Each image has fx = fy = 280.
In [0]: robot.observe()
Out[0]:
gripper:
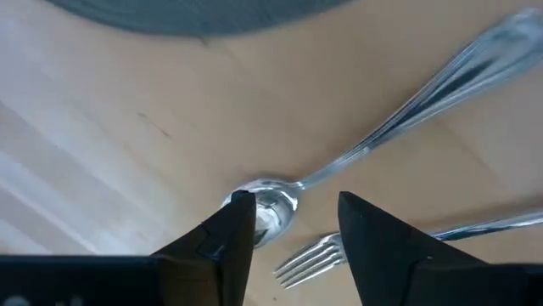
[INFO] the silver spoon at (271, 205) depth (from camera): 16.9 cm
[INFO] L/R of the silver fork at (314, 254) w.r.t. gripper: right
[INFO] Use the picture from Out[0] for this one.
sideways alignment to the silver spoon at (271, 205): 1.2 cm to the left
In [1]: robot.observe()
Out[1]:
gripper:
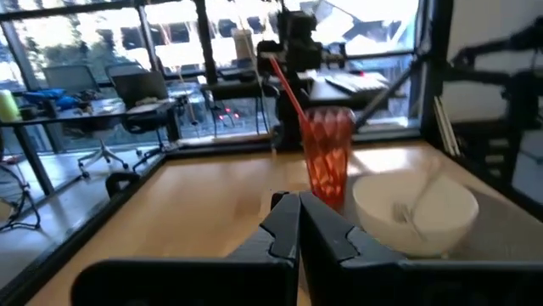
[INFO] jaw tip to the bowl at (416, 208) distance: 38.0 cm
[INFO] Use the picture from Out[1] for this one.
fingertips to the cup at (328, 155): 34.7 cm
